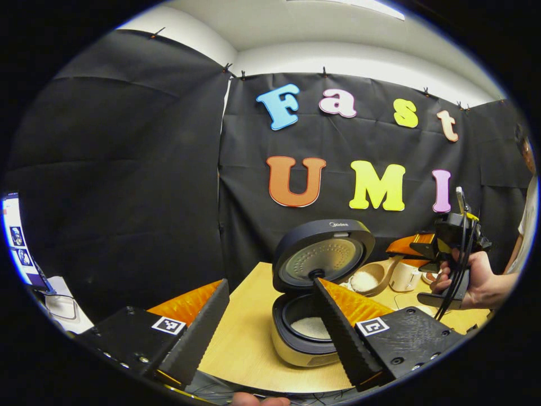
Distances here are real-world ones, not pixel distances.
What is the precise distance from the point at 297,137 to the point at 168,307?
0.981 m

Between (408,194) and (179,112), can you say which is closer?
(179,112)

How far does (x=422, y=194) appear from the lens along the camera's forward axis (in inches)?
29.23

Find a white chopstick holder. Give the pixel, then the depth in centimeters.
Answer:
[406,276], 49.7 centimeters

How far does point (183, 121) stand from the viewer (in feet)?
2.346

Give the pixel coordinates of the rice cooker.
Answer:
[307, 344]

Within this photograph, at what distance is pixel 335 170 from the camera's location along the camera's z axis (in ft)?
2.893

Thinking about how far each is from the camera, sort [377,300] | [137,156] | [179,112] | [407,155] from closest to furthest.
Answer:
1. [377,300]
2. [137,156]
3. [179,112]
4. [407,155]

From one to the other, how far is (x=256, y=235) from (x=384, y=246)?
0.720 meters

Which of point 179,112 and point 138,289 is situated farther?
point 179,112

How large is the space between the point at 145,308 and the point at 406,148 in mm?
1658

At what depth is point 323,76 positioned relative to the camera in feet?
2.705

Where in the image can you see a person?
(524, 226)

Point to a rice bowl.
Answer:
(369,277)

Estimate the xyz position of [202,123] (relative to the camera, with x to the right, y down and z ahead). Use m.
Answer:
(-0.360, -0.475, 0.813)

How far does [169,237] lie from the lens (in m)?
0.720

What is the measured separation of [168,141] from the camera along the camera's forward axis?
2.188 feet

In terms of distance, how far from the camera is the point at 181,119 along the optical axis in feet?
2.283

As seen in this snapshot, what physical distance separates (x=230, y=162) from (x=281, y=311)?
874mm

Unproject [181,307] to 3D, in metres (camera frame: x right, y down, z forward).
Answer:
(-0.058, 0.075, 0.086)

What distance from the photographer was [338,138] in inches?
33.92
